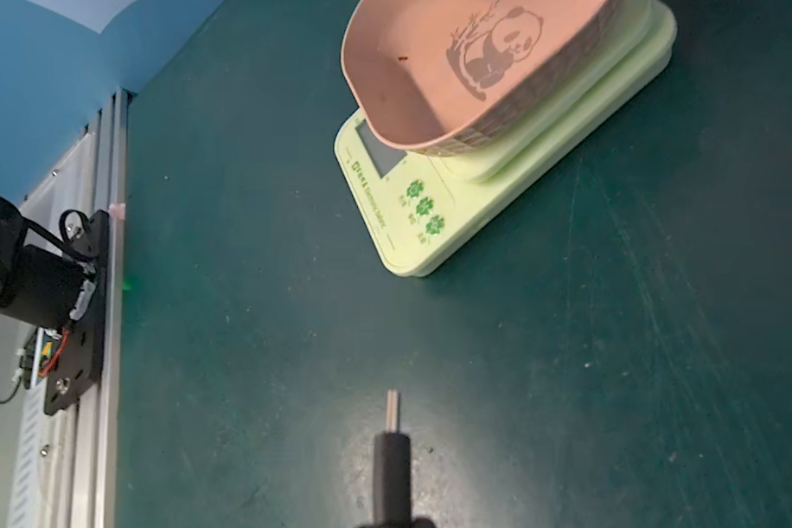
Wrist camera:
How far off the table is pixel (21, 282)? 6.7 centimetres
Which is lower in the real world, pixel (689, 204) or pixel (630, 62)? pixel (689, 204)
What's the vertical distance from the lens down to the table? 24.6 centimetres
